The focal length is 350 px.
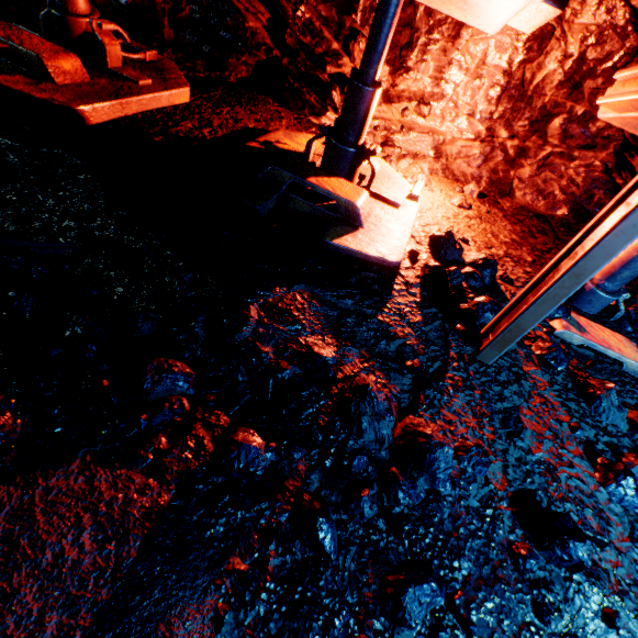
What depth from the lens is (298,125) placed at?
4.37 meters

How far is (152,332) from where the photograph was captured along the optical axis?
1879mm

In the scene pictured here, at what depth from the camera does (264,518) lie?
1.42 m

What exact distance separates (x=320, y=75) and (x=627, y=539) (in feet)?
17.8

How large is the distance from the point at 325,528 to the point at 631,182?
202cm

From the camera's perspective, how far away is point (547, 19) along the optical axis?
7.09ft

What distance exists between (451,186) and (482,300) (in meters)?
2.63

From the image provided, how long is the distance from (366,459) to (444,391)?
0.69 metres

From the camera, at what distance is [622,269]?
2.86m

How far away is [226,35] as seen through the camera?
4882mm

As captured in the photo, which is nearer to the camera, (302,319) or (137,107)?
(302,319)

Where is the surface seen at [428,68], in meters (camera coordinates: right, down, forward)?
(1.32, -3.00, 4.24)

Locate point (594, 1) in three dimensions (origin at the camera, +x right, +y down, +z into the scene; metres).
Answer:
(2.61, -2.99, 3.31)

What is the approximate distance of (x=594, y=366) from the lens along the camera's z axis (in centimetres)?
265

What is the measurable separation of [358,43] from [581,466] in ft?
16.1

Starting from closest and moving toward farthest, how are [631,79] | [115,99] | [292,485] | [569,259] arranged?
1. [292,485]
2. [569,259]
3. [631,79]
4. [115,99]

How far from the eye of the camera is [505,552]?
1.55m

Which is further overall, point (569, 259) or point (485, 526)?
point (569, 259)

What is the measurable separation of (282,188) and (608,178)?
4.37m

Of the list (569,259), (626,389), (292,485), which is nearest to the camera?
(292,485)

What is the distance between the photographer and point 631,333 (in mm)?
3197

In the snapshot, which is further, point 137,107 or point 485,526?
point 137,107

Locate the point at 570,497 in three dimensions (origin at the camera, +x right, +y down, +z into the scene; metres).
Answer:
(1.34, 0.95, 1.82)
